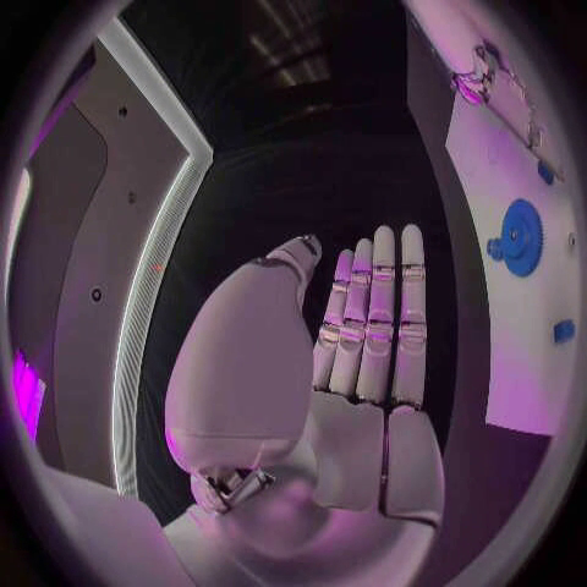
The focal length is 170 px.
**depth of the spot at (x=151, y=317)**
34.6 inches

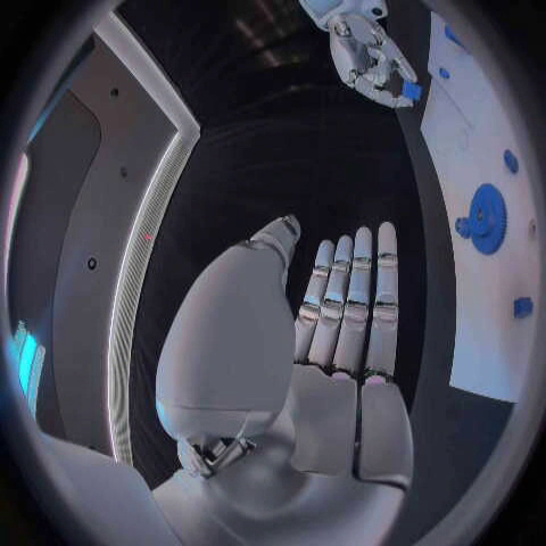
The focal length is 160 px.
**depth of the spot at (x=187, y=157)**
48.6 inches

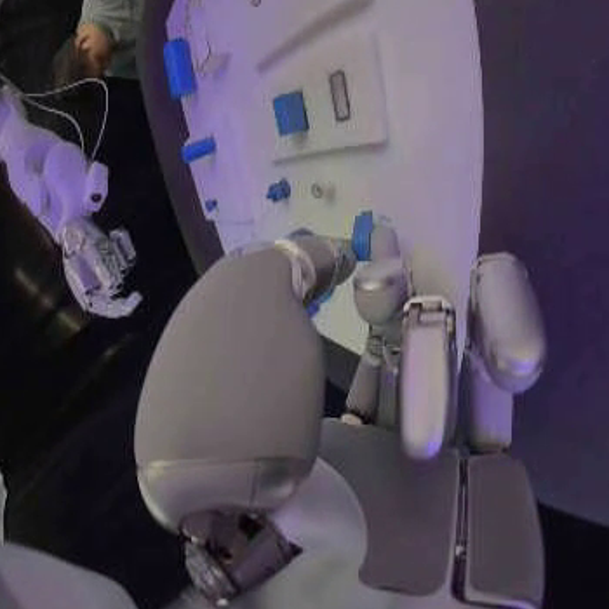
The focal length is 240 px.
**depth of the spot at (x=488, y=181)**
3.4 inches

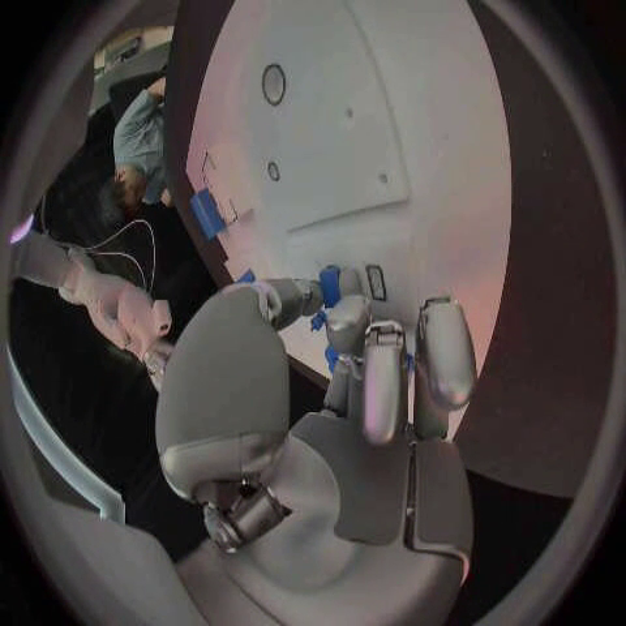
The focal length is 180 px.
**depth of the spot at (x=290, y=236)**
6.2 inches

